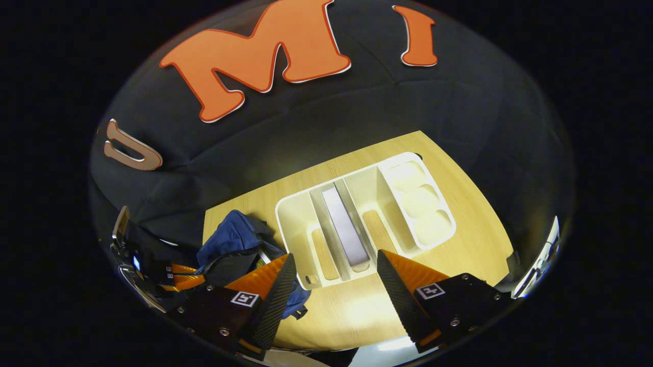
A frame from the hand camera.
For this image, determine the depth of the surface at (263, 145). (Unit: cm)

42.5

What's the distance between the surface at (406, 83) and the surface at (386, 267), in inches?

20.1

